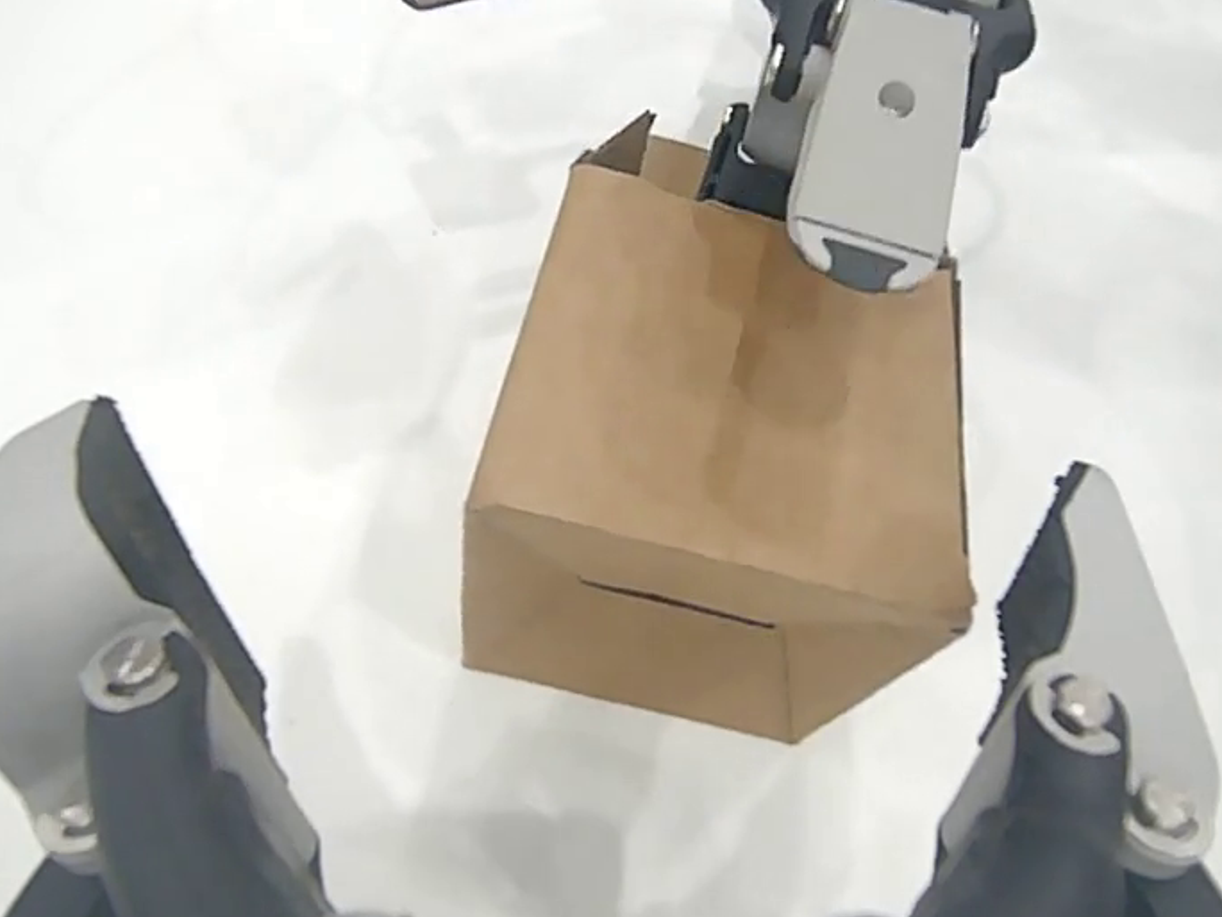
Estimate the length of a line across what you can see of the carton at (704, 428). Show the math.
True span ≈ 8.1 cm
Opposite edges: (504, 381), (965, 491)
Span in the image = √((965 − 504)² + (491 − 381)²) = 474 px
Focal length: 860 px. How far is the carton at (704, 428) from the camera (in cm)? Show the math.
Distance from the camera = focal length × true span / span in the image = 860 × 8.1 / 474 = 14.7 cm
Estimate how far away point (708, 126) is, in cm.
31.2
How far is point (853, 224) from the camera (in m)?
0.13
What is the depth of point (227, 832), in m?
0.07
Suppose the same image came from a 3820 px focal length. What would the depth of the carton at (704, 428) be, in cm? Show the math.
Distance from the camera = focal length × true span / span in the image = 3820 × 8.1 / 474 = 65.3 cm
